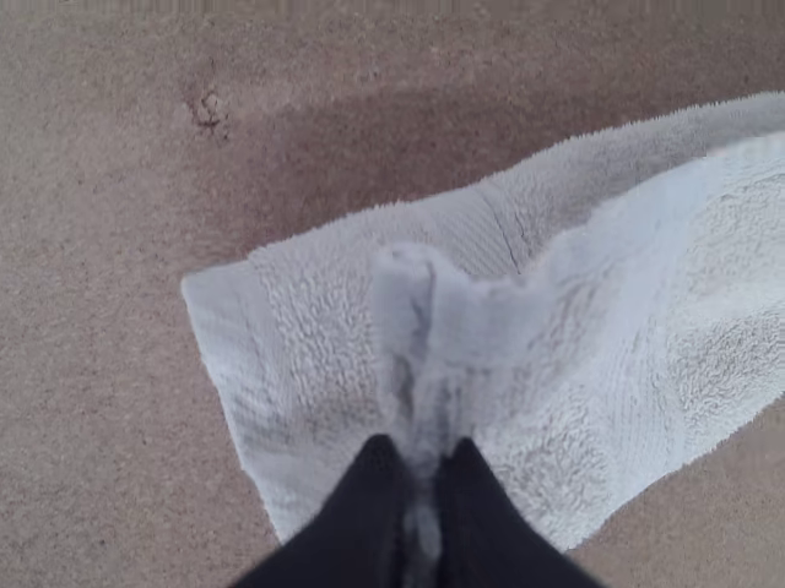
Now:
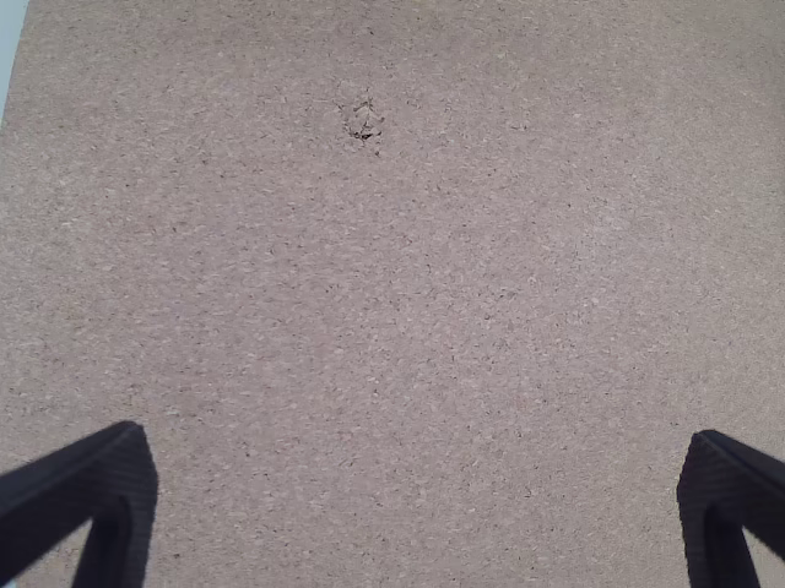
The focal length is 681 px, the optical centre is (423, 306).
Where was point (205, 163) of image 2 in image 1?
[80, 184]
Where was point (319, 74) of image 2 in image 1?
[167, 80]
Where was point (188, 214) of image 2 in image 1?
[71, 232]
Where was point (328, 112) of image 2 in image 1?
[177, 112]
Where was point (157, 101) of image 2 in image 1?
[39, 140]
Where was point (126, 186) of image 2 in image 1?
[23, 219]
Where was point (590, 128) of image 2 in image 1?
[451, 63]
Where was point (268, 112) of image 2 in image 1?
[126, 126]
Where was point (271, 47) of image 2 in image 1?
[125, 67]
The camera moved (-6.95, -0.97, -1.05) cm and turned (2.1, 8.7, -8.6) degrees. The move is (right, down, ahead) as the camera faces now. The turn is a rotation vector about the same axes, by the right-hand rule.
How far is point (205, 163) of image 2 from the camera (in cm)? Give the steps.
In image 1: (80, 184)
Lens distortion: too large to triangulate
Estimated depth ≈ 18.5 cm
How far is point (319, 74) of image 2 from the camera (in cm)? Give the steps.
In image 1: (167, 80)
Lens distortion: too large to triangulate
Estimated depth ≈ 19.6 cm
